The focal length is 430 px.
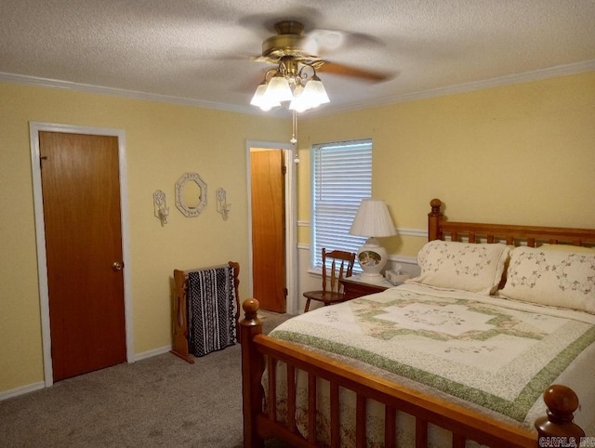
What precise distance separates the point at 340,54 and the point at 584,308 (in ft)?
6.77

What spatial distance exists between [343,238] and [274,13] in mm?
2889

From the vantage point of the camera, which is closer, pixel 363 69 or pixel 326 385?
pixel 326 385

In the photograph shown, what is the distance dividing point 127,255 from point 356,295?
6.61 feet

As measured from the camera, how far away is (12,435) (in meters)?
2.66

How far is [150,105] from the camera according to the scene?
3.73 meters

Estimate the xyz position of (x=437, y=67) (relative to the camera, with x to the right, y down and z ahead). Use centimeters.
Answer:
(95, -107, 292)

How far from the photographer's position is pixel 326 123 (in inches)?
178

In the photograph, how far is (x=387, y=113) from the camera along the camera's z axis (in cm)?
400

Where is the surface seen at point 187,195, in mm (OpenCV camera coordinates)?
(-1032, -266, 4012)

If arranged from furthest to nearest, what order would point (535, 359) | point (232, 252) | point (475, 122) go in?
point (232, 252), point (475, 122), point (535, 359)

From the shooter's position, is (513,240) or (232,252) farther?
(232,252)

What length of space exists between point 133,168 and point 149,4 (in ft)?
6.54

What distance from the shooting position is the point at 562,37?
2363 millimetres

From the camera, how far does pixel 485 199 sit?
342 cm

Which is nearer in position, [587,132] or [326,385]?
[326,385]

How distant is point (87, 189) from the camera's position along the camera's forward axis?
3418 mm

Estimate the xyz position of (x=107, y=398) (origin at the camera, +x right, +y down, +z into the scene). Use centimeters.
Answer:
(-138, 127, 311)

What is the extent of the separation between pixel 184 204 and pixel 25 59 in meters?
1.70

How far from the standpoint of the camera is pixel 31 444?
8.41 ft

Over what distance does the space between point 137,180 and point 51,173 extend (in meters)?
0.65

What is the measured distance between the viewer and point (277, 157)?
16.2 ft

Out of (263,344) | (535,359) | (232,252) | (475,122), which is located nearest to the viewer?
(535,359)
